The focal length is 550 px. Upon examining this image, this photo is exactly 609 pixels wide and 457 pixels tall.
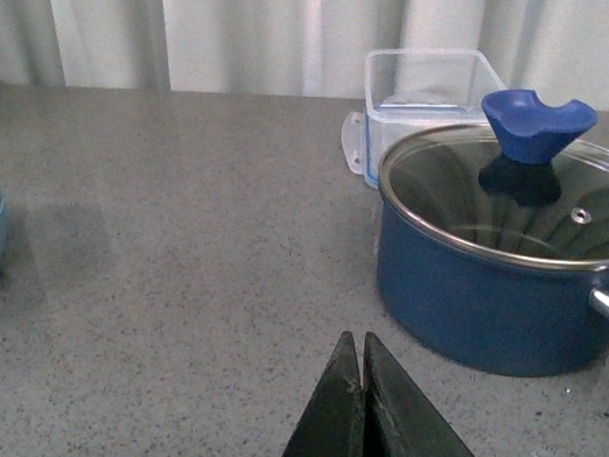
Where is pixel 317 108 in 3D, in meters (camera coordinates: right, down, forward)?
(0.016, -0.149, 0.673)

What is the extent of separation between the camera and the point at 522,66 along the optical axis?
26.25 inches

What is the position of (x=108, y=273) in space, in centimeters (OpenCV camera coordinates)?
(-14.1, 3.3, 39.0)

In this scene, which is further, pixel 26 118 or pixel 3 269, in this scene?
pixel 26 118

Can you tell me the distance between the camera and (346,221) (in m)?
0.455

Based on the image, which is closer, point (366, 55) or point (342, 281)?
point (342, 281)

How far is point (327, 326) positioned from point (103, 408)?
5.47 inches

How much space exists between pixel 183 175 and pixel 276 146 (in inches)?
4.32

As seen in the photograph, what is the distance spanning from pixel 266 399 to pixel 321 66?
0.490 meters

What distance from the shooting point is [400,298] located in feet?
1.089

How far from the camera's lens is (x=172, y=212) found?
1.523 ft

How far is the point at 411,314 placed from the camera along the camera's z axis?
326 millimetres

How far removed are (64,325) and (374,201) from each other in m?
0.271

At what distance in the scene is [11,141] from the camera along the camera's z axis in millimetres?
588

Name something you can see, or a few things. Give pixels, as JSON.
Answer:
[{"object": "dark navy pot", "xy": [516, 250]}]

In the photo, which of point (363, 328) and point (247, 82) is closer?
point (363, 328)

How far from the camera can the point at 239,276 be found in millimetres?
389

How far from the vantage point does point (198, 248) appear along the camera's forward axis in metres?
0.417
